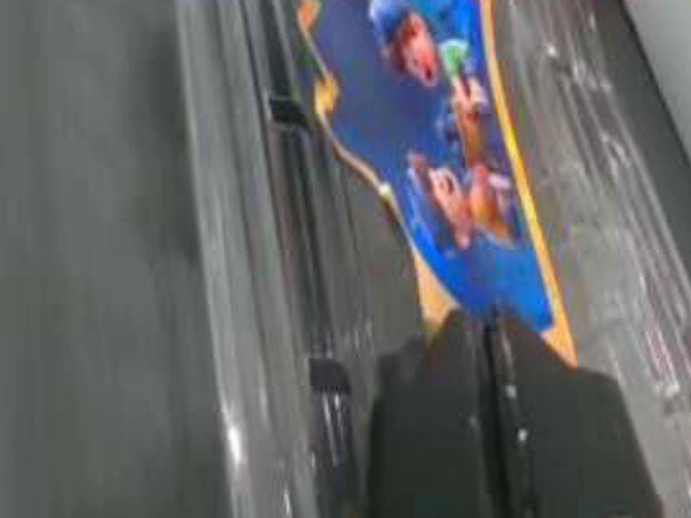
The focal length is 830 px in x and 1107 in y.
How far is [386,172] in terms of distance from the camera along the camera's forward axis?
0.177m

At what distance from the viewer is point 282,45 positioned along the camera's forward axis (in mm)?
182

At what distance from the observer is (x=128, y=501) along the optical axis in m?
0.121

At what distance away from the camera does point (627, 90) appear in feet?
1.027

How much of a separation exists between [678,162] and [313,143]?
0.200 m

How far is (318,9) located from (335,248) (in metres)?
0.045

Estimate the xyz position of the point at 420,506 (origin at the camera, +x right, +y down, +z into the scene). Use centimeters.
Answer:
(1.0, 2.4, 10.7)

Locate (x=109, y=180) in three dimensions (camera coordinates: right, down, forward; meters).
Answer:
(-0.039, -0.010, 0.141)

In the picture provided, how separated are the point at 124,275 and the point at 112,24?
40mm

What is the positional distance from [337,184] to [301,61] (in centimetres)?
2.4

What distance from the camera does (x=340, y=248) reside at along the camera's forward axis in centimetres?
16.8

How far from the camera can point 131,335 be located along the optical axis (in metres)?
0.132

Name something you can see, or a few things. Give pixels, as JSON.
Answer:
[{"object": "lid", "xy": [416, 102]}]

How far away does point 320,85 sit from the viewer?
18.0cm

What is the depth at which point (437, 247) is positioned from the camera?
17.5 cm
